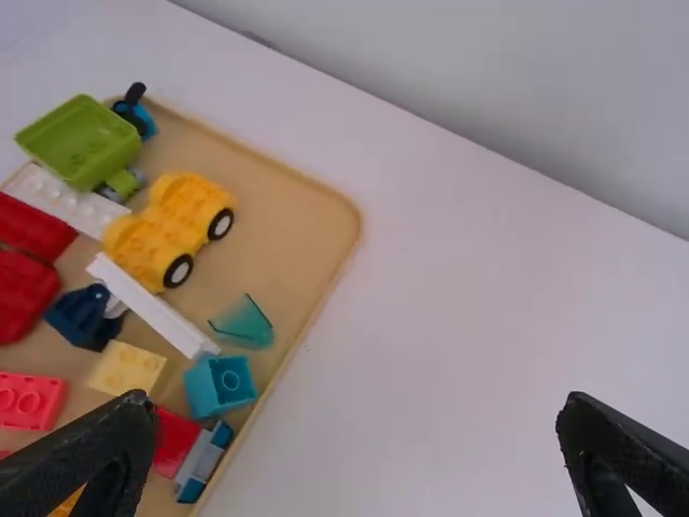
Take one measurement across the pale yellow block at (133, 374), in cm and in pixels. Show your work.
Physical size ~ 4.2 cm
Edge pixels: (96, 362), (156, 382)
Size in the image = sqrt((156 - 96)**2 + (382 - 362)**2) = 63 px
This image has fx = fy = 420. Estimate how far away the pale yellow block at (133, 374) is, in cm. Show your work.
Depth = focal length * physical size / size in the image = 420 * 4.2 / 63 = 28.0 cm
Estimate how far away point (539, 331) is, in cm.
33.1
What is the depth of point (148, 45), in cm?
42.3
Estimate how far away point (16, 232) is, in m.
0.30
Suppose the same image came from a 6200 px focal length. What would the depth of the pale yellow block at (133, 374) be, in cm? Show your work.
Depth = focal length * physical size / size in the image = 6200 * 4.2 / 63 = 413.3 cm
